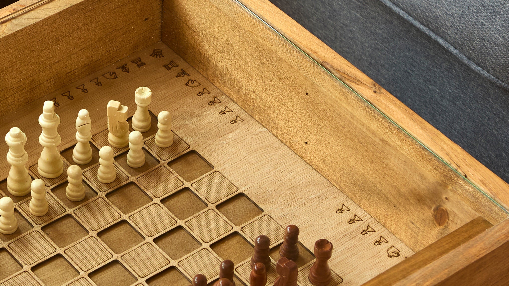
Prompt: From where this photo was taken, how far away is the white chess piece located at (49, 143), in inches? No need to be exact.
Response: 62 in

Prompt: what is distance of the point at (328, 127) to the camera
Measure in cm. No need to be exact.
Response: 157 cm

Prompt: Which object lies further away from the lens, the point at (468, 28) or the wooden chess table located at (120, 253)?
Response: The point at (468, 28)

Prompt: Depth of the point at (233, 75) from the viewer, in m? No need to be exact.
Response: 1.65 m

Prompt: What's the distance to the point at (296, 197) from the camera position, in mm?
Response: 1581 mm

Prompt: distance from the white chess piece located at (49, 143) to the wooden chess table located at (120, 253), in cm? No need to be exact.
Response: 12 cm

